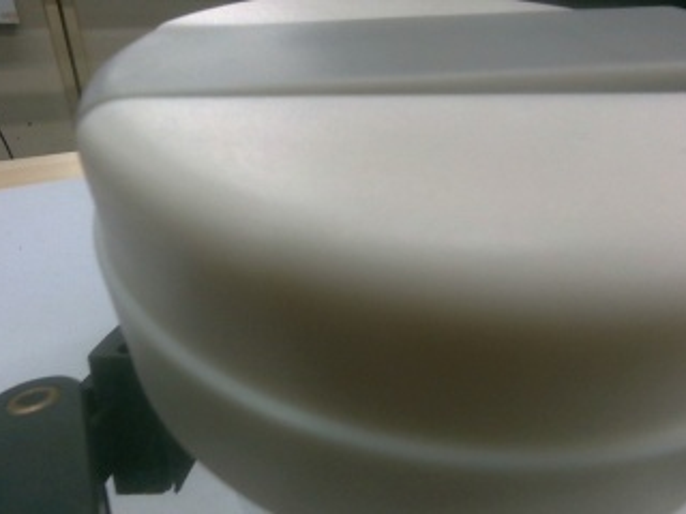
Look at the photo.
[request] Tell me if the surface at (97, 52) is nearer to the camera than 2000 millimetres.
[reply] Yes.
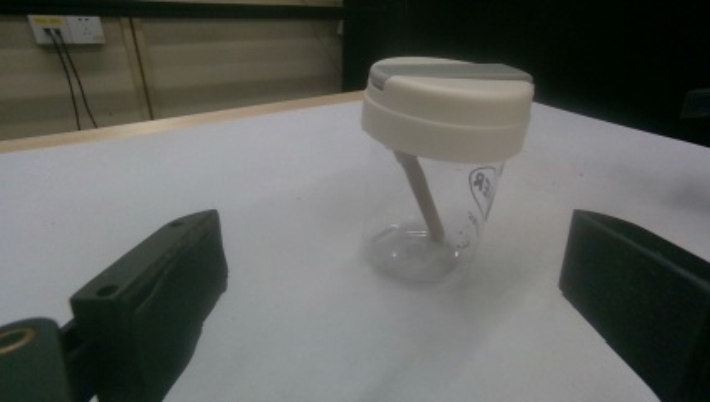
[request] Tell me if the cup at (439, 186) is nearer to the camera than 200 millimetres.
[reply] Yes.
